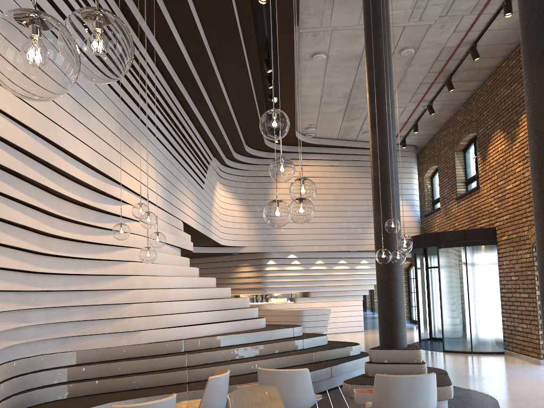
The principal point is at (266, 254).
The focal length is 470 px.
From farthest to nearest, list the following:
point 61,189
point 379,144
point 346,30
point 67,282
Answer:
point 346,30 > point 379,144 > point 67,282 > point 61,189

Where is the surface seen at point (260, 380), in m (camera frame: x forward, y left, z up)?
(4.85, 0.07, -1.30)

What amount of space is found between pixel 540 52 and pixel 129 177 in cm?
476

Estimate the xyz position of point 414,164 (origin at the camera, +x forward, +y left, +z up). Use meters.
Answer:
(15.38, -4.84, 2.96)

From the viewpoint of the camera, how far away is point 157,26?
678 cm

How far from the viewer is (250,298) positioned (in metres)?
15.6

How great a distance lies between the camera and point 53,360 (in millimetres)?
5378

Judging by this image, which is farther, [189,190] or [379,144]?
[189,190]

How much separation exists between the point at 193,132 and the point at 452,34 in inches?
215

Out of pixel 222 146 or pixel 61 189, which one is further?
pixel 222 146

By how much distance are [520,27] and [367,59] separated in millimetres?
4736

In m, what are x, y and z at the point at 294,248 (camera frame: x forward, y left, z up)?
(14.42, -0.85, 0.19)

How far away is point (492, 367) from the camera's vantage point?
8579mm

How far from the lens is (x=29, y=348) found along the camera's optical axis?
16.9ft

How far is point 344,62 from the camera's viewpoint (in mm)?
9579

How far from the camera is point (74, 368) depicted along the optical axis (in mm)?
5513

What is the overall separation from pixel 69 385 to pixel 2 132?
3.18 metres

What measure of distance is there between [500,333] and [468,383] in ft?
11.6

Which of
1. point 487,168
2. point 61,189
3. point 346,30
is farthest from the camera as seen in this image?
point 487,168

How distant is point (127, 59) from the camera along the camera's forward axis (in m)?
1.10

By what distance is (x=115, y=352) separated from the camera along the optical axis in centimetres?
587

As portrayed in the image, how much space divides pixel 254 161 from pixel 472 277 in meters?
7.11

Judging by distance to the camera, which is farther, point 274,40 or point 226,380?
point 274,40
